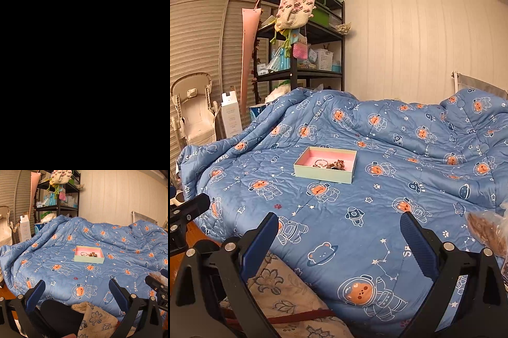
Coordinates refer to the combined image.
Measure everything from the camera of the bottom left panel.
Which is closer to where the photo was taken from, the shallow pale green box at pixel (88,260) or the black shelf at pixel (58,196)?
shallow pale green box
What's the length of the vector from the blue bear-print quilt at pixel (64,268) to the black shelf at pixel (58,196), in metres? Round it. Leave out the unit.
0.92
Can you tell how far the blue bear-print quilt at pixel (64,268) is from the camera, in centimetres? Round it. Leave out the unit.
44
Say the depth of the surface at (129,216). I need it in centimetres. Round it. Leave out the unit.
130
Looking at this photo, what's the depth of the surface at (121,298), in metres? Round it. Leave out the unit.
0.07
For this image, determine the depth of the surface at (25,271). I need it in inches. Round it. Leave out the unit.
14
